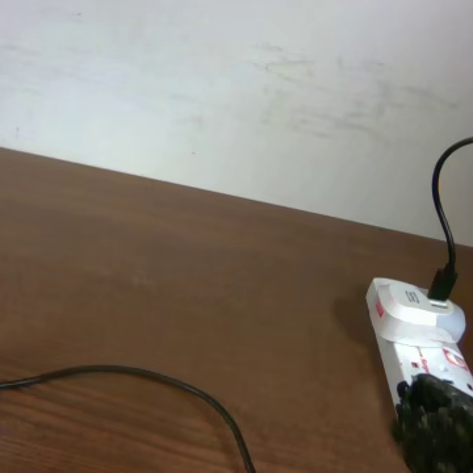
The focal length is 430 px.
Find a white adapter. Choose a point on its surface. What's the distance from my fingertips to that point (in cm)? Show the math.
Where the fingertips would meet: at (204, 391), depth: about 9.5 cm
White adapter: at (417, 322), depth: about 34.0 cm
Forward = object depth - fingertip depth = 34.0 - 9.5 = 24.5 cm
Right of the fingertips: about 17.0 cm
Down from the fingertips: about 3.5 cm
Distance = sqrt(forward^2 + right^2 + down^2) = sqrt(24.5^2 + 17.0^2 + 3.5^2) = 30.0 cm
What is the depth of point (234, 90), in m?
0.563
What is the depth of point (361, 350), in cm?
37.9
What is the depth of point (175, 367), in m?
0.326
